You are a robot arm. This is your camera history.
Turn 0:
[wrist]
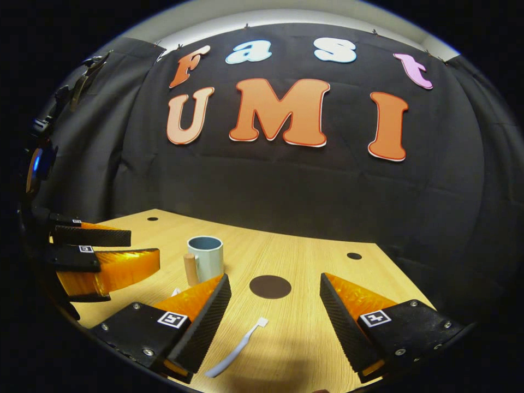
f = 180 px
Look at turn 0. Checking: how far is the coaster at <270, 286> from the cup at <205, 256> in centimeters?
15.5
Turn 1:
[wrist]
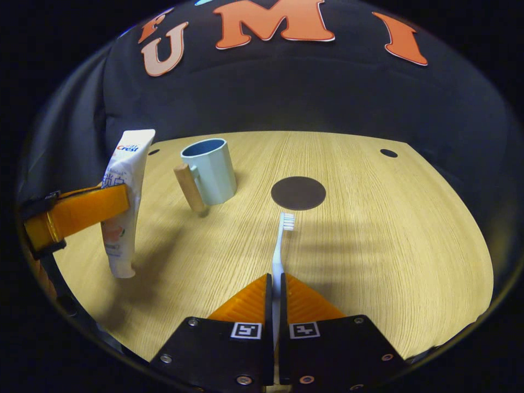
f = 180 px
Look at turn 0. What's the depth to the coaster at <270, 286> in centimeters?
32.6
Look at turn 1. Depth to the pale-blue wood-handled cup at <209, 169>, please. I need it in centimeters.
24.4
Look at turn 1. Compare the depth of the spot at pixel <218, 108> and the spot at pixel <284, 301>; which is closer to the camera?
spot at pixel <284, 301>
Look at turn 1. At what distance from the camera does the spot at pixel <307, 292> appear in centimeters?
10.3
